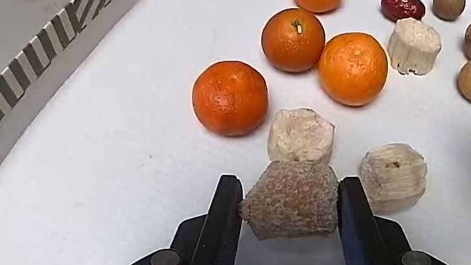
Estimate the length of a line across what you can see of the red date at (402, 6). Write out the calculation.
Actual size ≈ 2.7 cm
Opposite edges: (380, 6), (425, 6)
Apparent size = 425 - 380 = 45 px
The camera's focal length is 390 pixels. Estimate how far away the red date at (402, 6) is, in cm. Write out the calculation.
Depth = focal length × actual size / apparent size = 390 × 2.7 / 45 = 23.4 cm
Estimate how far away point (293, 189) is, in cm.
11.0
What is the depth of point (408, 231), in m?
0.149
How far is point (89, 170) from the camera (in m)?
0.152
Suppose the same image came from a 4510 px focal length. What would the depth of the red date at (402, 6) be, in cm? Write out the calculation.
Depth = focal length × actual size / apparent size = 4510 × 2.7 / 45 = 270.6 cm
